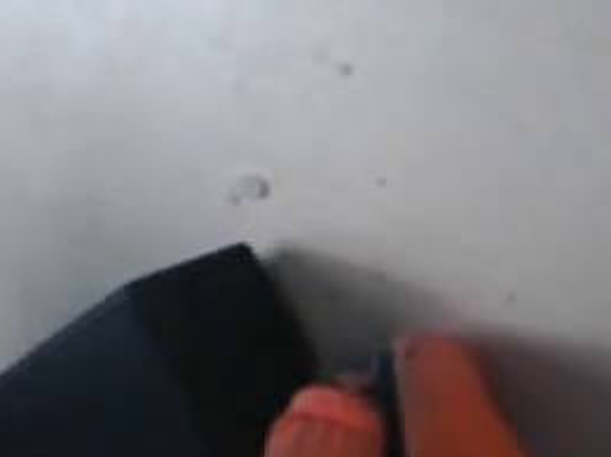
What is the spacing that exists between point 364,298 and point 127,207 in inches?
1.49

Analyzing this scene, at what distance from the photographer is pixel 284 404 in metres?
0.129

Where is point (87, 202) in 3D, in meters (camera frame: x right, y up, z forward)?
(-0.029, 0.004, 0.160)

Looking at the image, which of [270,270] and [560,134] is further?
[270,270]

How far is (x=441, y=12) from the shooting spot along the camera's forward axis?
125 millimetres

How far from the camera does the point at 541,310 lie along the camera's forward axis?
12.4cm

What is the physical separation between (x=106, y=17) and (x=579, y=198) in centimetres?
6.9

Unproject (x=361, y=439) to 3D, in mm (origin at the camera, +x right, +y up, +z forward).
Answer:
(5, -17, 96)

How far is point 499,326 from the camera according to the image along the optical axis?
0.417 feet

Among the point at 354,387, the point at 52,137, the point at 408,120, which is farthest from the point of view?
the point at 52,137

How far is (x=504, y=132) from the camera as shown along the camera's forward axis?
0.403ft

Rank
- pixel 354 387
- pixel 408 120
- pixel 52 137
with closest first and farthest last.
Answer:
pixel 354 387, pixel 408 120, pixel 52 137

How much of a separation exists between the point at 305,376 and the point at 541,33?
0.048 m

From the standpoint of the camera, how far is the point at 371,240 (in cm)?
13.5

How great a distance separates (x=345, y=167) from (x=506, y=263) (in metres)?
0.023

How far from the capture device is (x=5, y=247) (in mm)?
171

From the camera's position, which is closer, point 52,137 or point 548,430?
point 548,430

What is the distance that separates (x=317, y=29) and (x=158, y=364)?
1.68 inches

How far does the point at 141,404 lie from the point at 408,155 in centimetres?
3.9

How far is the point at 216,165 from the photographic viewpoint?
0.480ft

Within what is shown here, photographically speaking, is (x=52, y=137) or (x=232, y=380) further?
(x=52, y=137)

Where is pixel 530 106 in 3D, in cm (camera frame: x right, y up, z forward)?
(2.4, 1.3, 12.1)

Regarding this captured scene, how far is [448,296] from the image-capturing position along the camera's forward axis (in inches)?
5.13
